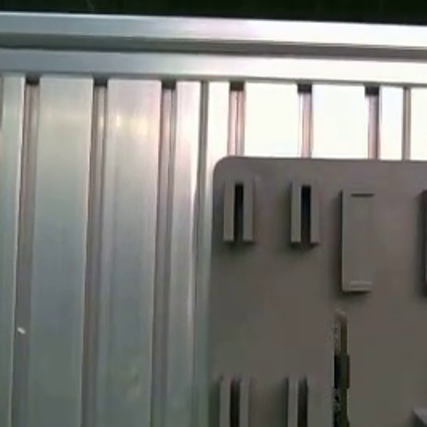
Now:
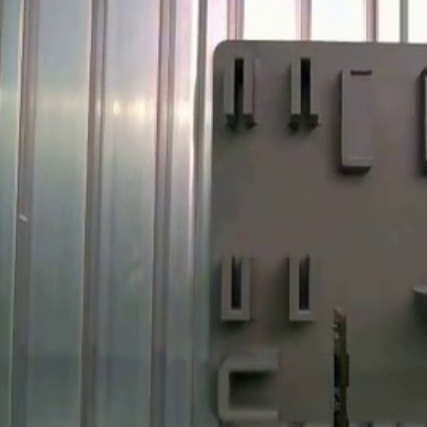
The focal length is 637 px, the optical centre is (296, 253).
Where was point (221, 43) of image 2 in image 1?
[221, 161]
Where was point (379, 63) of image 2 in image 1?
[381, 181]
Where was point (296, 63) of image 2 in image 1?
[297, 188]
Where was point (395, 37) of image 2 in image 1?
[398, 153]
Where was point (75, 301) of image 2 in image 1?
[73, 417]
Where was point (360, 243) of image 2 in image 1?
[359, 363]
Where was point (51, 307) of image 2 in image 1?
[49, 423]
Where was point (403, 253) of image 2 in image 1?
[402, 373]
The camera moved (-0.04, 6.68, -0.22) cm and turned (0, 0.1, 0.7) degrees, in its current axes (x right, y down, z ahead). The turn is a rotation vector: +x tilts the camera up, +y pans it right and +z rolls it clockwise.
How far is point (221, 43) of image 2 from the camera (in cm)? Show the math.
In image 1: (221, 161)
Lens distortion: small
With the camera's turn undone = (221, 161) rotated by (0, -0.1, -0.7) degrees = (219, 162)
Disparity in y = 162 - 43 = 119 px
Pixels from centre = 162 - 253 = -91 px
Depth = (focal length * move down - pixels from centre * move ahead) / disparity = (637 * 6.68 - (-91) * (-0.22)) / 119 = (4255.16 - 20.02) / 119 = 4235.14 / 119 = 35.6 cm
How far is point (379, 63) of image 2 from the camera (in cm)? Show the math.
In image 1: (381, 181)
Lens distortion: small
With the camera's turn undone = (381, 181) rotated by (0, -0.1, -0.7) degrees = (379, 180)
Disparity in y = 180 - 63 = 117 px
Pixels from centre = 180 - 253 = -73 px
Depth = (focal length * move down - pixels from centre * move ahead) / disparity = (637 * 6.68 - (-73) * (-0.22)) / 117 = (4255.16 - 16.06) / 117 = 4239.1 / 117 = 36.2 cm
